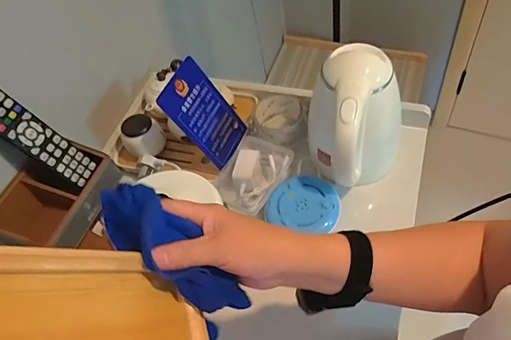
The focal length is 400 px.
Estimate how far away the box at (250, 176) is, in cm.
64.8
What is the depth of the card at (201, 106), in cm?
61.3
